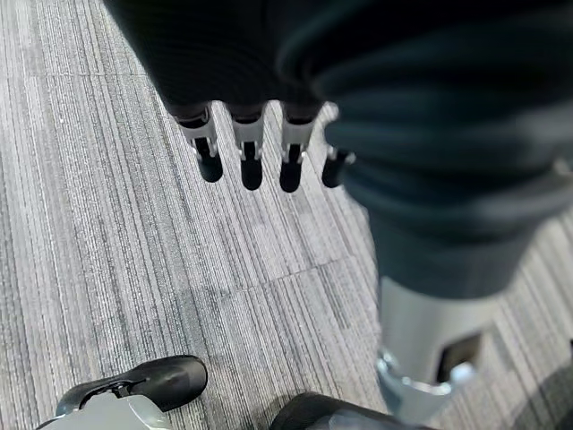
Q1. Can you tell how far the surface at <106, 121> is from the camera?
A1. The surface at <106, 121> sits about 18.6 inches away.

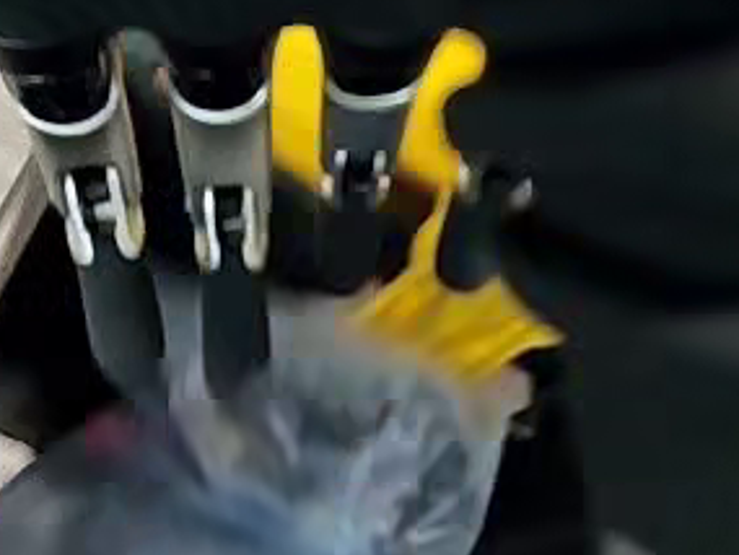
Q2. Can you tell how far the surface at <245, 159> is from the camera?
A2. The surface at <245, 159> sits about 5.7 inches away.

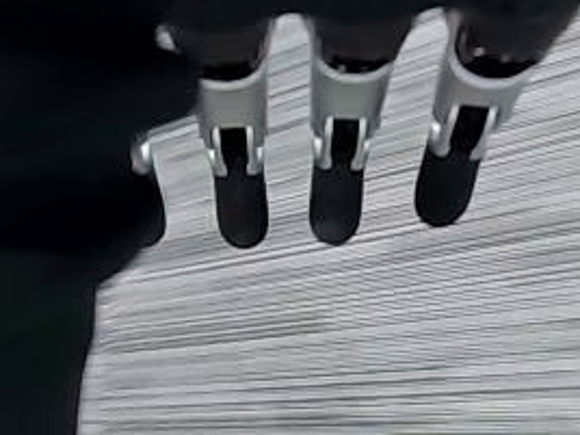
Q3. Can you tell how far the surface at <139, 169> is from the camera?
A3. The surface at <139, 169> sits about 2.6 inches away.

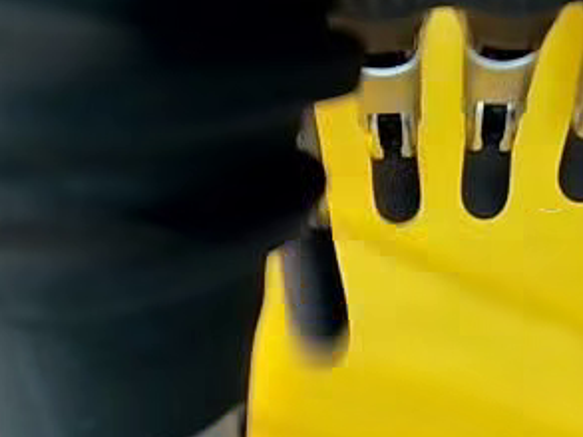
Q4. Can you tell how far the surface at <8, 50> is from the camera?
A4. The surface at <8, 50> sits about 2.1 inches away.

